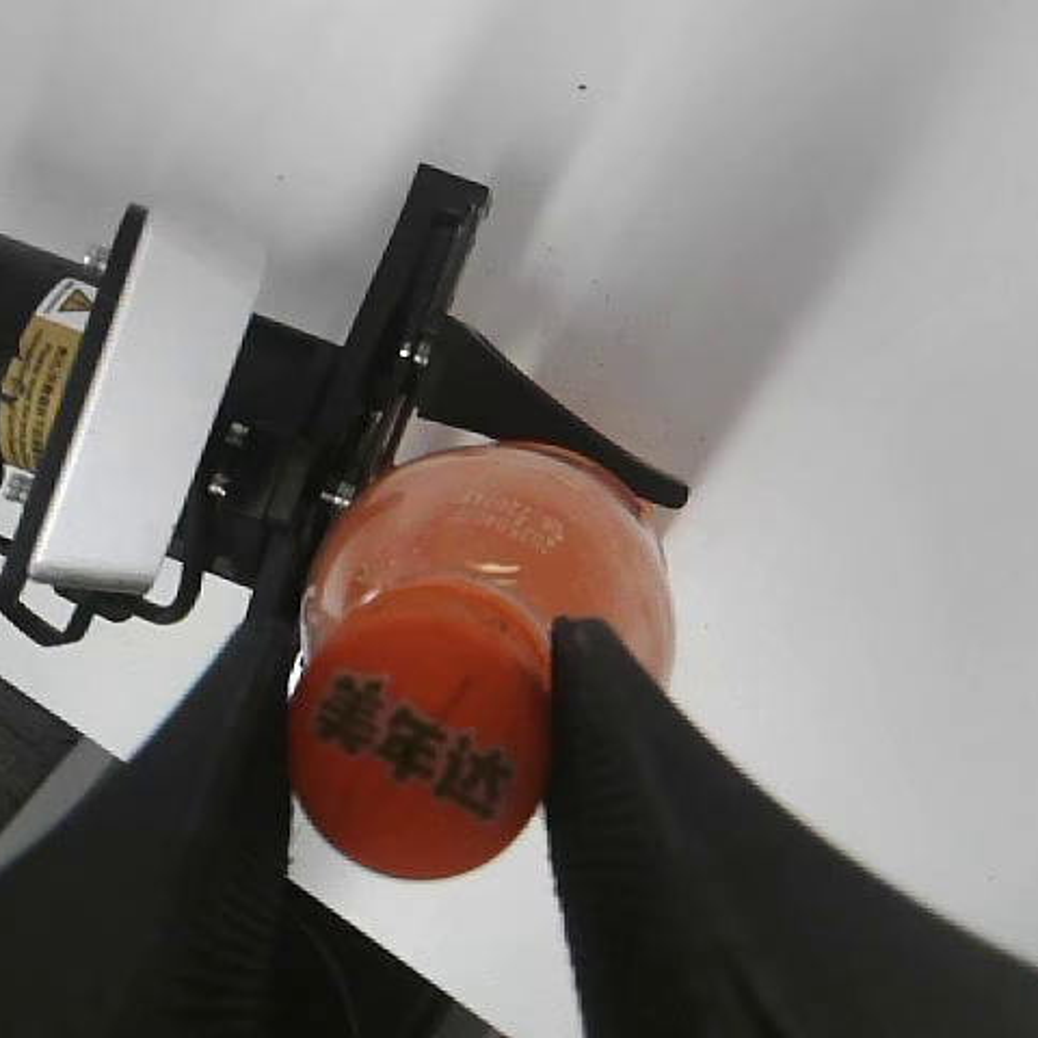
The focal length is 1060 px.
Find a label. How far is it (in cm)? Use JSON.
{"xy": [37, 373], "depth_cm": 25.1}
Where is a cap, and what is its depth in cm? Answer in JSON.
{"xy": [422, 701], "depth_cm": 11.2}
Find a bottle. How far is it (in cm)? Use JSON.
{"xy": [442, 578], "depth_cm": 12.7}
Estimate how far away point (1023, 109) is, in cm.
30.8
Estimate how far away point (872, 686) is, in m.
0.33
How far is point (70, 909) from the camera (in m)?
0.07
